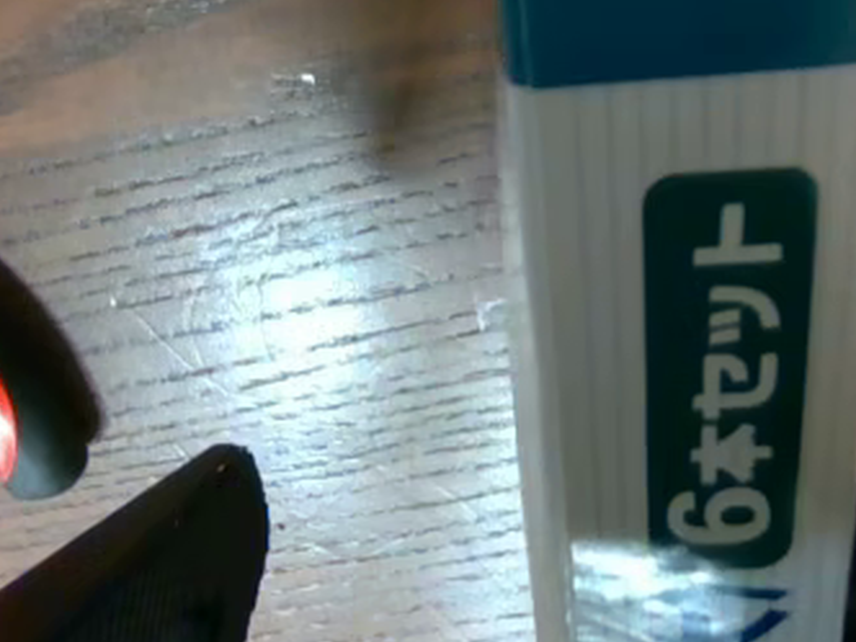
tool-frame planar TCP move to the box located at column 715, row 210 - Right: 11mm, up: 53mm
